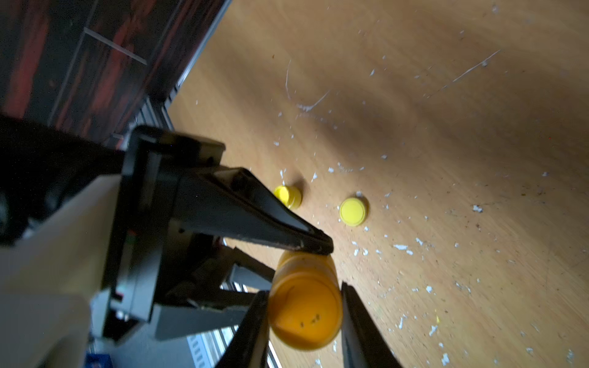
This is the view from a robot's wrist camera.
the loose yellow lid grasp width = 3.2 cm
Euclidean the loose yellow lid at (353, 211)–the orange paint jar at (304, 305) = 18.5 cm
depth reading for the orange paint jar = 8.1 cm
